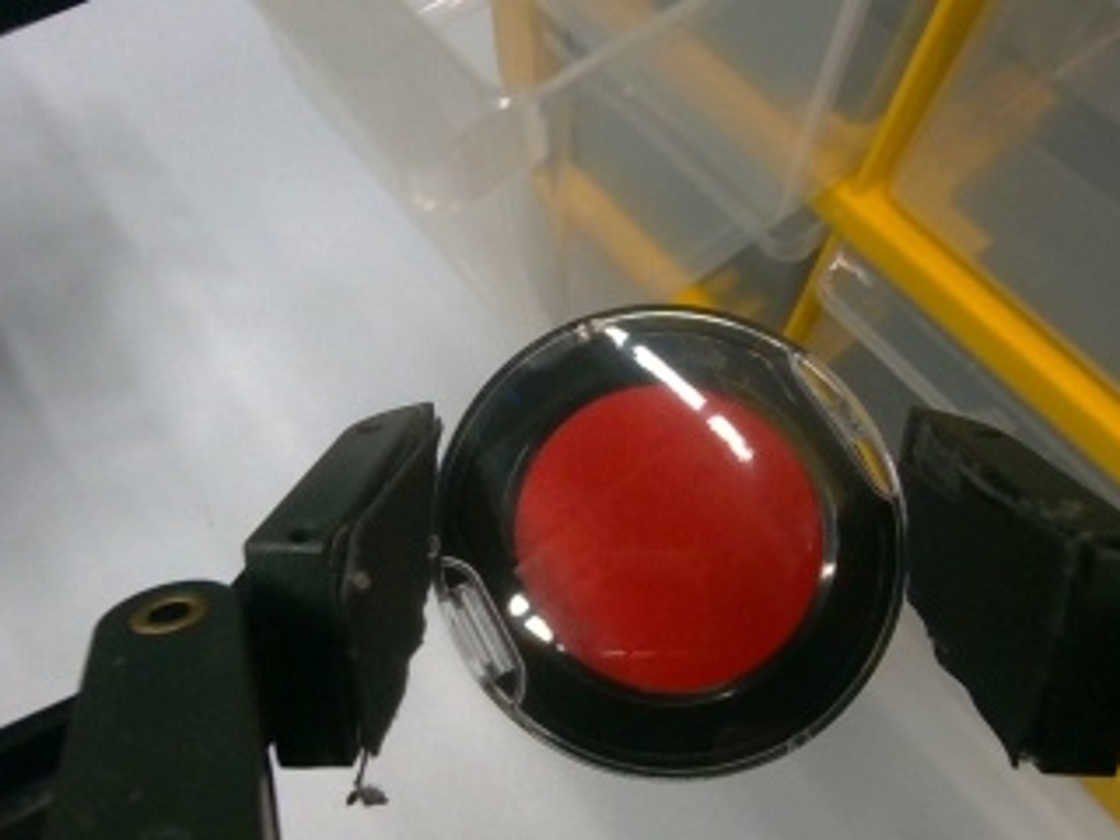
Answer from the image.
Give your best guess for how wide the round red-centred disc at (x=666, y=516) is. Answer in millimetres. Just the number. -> 33
